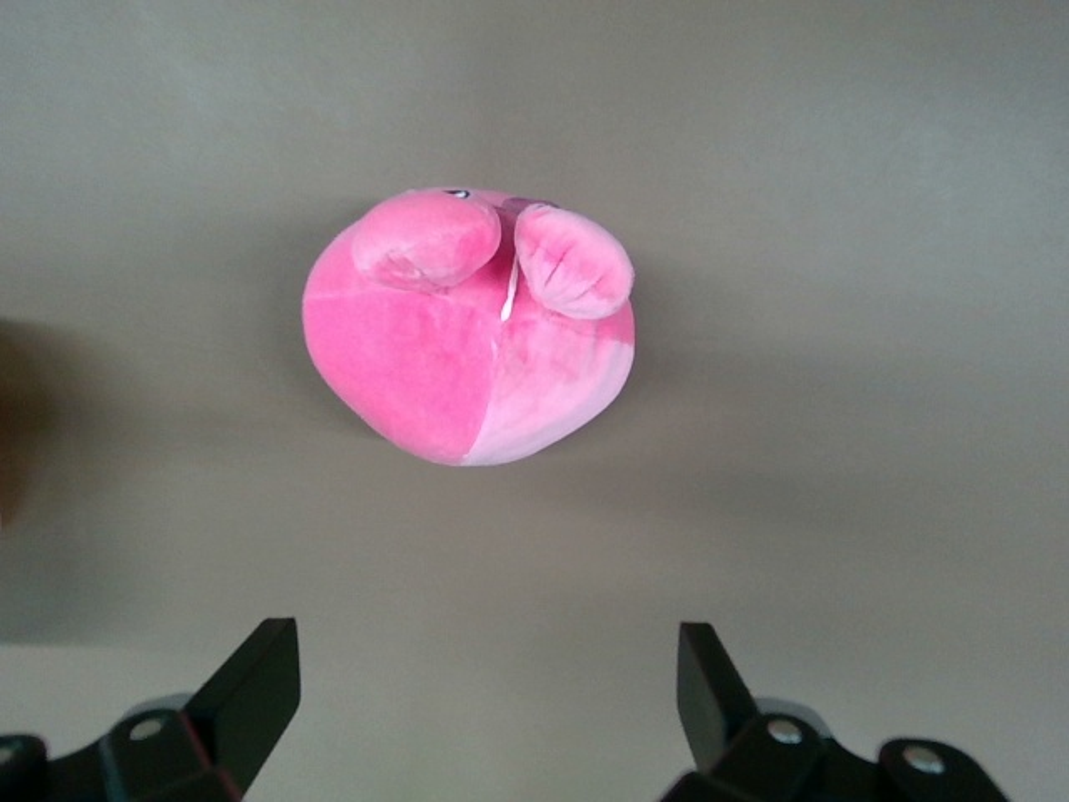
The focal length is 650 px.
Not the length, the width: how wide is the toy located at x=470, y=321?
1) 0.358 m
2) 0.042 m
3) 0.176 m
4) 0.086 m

3

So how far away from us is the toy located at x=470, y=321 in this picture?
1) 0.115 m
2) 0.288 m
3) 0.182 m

2

